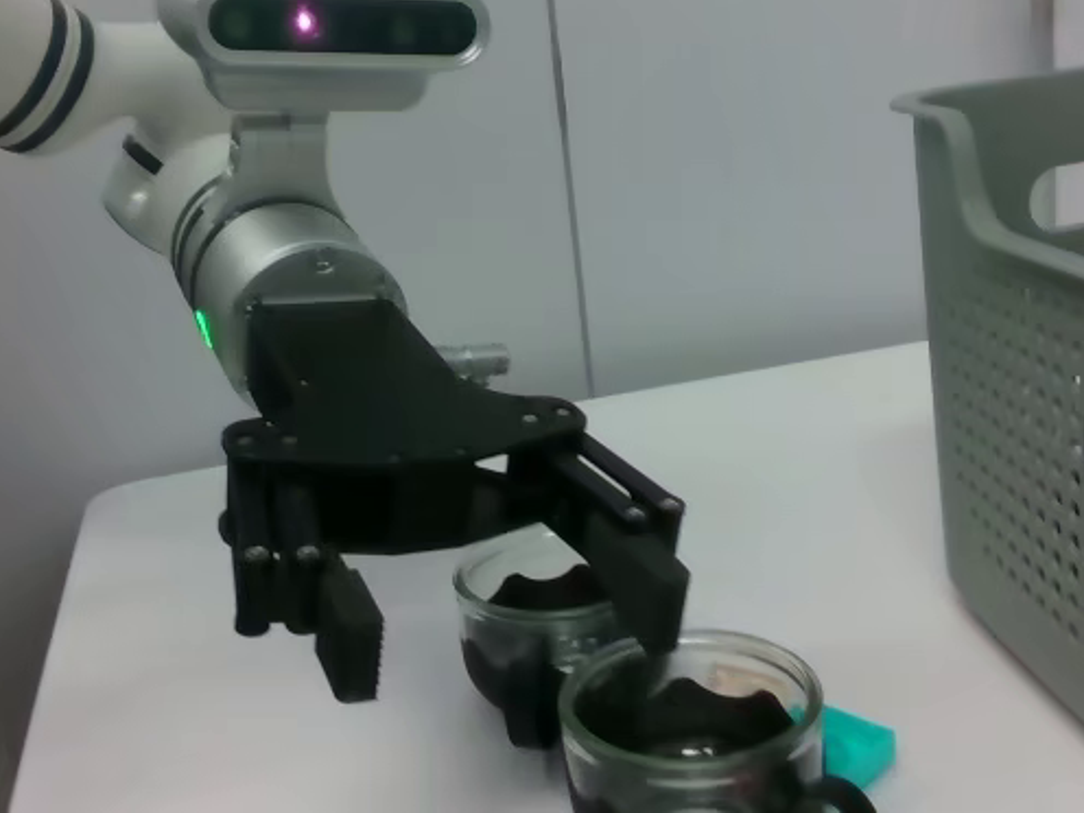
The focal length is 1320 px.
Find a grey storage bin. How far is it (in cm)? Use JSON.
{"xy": [1032, 304], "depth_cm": 41.2}
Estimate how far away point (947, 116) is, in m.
0.45
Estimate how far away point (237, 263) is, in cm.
43.8
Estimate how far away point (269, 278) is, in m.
0.43
